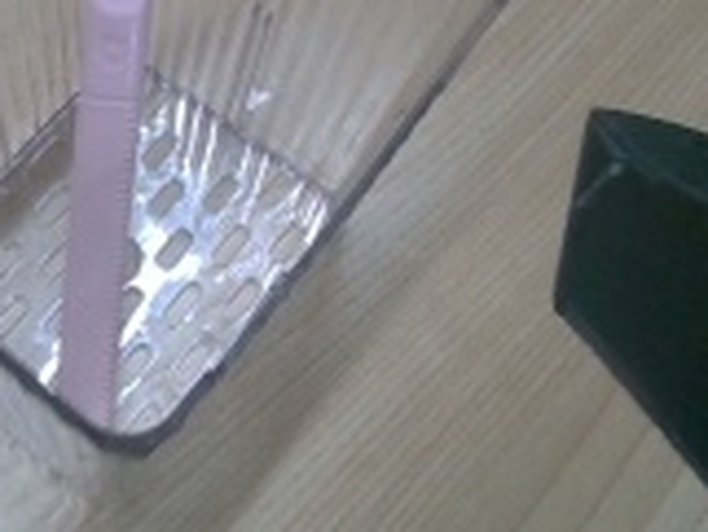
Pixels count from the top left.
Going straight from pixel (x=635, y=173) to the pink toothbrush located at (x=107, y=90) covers 107 millimeters.
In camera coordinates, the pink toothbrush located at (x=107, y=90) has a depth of 174 millimeters.
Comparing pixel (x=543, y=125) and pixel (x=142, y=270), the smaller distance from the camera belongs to pixel (x=142, y=270).
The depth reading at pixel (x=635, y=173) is 98 millimeters.
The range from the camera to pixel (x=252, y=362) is 234 millimeters.
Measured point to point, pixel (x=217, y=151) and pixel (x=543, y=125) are 91 millimeters apart.
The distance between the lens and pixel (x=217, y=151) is 251 millimeters.
